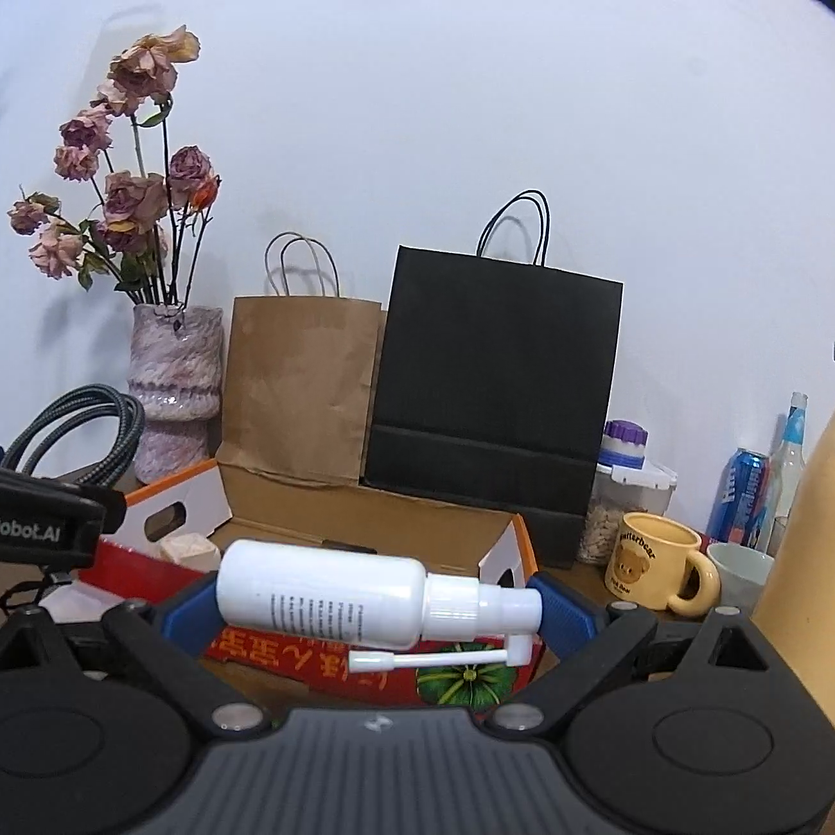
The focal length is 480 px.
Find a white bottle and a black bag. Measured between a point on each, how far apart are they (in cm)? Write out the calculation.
White bottle: pixel (309, 593), depth ≈ 12.2 cm
Black bag: pixel (498, 354), depth ≈ 49.7 cm
Difference in the image plane ≈ 21.1 cm
Depth difference = 49.7 - 12.2 = 37.5 cm
Distance = √(difference in the image plane² + depth difference²) = √(21.1² + 37.5²) = 43.0 cm
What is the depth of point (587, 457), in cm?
49.5
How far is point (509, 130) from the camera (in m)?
0.524
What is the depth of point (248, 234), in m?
0.621
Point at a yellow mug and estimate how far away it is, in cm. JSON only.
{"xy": [655, 555], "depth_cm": 42.3}
